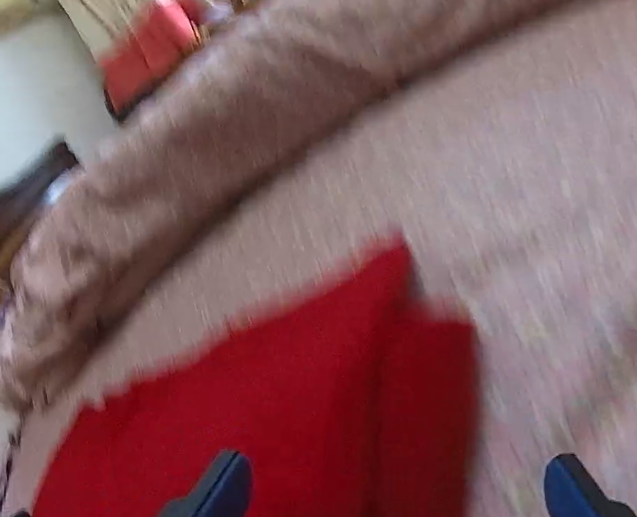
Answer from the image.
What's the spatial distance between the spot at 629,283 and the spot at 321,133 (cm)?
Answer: approximately 34.4 cm
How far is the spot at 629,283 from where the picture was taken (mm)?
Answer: approximately 126 mm
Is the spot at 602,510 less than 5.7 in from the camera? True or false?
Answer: true
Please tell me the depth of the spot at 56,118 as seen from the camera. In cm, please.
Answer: approximately 193.2 cm
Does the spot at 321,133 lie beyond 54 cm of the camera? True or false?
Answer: false
